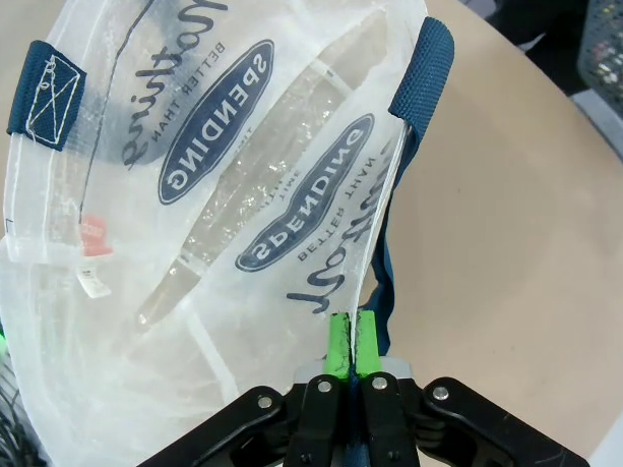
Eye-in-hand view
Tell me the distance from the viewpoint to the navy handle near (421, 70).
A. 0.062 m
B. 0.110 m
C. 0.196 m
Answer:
B
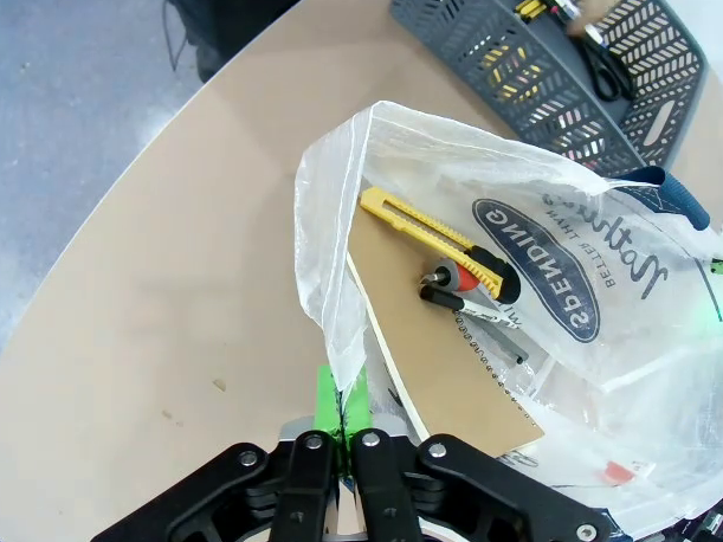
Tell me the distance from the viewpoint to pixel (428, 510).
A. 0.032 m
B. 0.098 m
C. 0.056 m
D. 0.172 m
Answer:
B
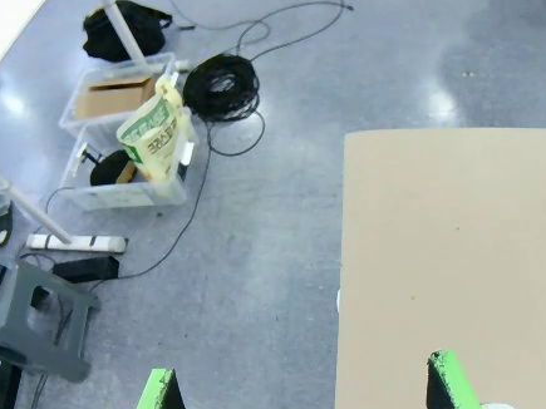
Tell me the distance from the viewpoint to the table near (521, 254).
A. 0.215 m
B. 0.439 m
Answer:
B
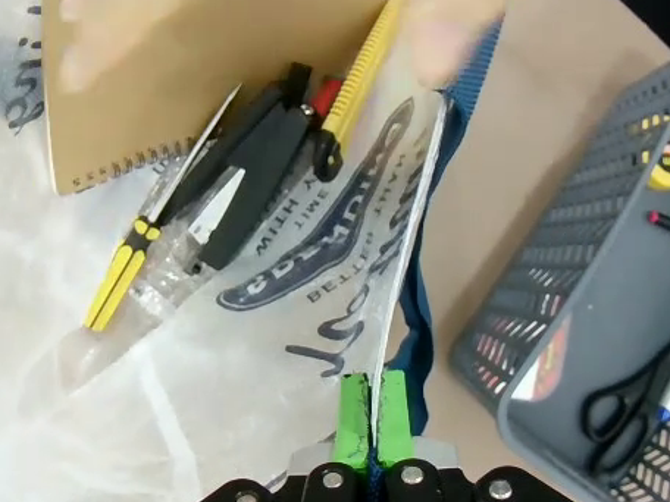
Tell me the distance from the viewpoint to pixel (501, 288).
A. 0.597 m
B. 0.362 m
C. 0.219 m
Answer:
B
